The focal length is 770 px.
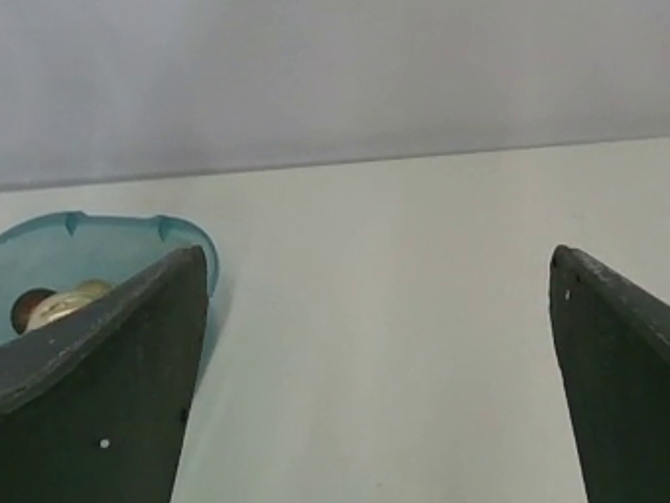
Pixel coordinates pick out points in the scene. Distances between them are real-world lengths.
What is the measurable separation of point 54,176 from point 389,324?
481 millimetres

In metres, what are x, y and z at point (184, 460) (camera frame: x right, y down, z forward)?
(-0.114, 0.157, 0.610)

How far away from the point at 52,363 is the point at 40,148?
85.1cm

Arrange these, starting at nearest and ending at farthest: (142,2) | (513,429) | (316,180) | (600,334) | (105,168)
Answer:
(600,334)
(513,429)
(142,2)
(316,180)
(105,168)

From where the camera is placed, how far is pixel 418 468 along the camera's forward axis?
555 millimetres

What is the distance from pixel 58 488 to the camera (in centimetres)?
8.7

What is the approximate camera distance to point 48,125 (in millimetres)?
846

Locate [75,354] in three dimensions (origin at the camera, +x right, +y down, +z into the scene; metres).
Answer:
(-0.031, 0.012, 0.096)

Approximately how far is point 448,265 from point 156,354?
56.1 centimetres

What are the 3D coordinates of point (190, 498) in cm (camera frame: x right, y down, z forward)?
(-10.5, 17.9, 58.9)

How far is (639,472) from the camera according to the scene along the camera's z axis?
100 millimetres

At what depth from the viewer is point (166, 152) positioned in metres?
0.848

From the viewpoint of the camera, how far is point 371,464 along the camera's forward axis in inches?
22.33

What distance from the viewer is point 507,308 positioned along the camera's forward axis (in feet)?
2.040

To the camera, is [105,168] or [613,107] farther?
[105,168]

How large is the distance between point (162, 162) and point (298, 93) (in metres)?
0.197

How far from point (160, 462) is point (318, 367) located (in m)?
0.513

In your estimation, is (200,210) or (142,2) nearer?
(142,2)

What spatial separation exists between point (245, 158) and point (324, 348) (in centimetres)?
27.7

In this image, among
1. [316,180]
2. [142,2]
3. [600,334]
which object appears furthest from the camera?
[316,180]

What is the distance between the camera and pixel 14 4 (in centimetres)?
72.9

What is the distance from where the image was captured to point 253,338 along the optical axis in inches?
26.43

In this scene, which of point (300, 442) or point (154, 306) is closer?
point (154, 306)
